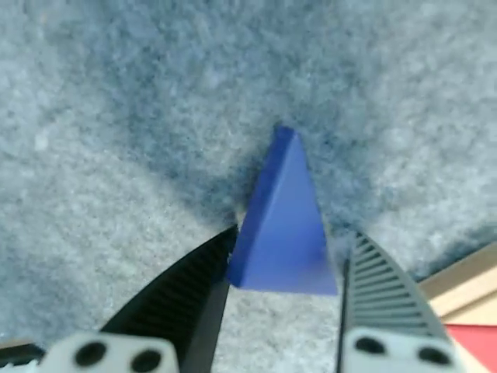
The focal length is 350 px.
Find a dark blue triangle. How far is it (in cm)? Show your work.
Position in the image: (280, 252)
Edge pixels: (281, 292), (290, 129)
Apparent size = sqrt((290 - 281)**2 + (292 - 129)**2) = 163 px
Physical size ~ 5.7 cm
Distance = focal length * physical size / apparent size = 350 * 5.7 / 163 = 12.2 cm
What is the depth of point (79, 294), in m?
0.16
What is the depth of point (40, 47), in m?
0.11
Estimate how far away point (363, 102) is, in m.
0.11
